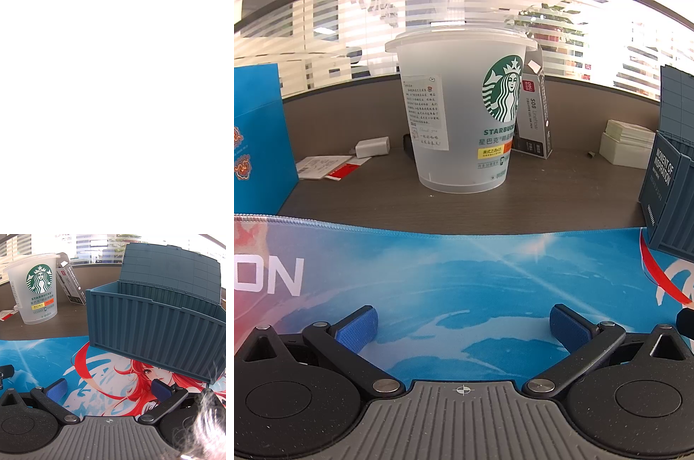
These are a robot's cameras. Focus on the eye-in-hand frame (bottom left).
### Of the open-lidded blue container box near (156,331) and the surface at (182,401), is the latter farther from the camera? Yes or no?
no

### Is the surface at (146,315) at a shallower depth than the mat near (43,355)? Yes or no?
yes

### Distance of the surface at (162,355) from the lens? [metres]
0.170 metres

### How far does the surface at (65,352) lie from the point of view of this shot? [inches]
8.1 inches

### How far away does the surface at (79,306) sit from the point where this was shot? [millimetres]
392 millimetres

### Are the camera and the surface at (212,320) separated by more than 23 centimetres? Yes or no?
no

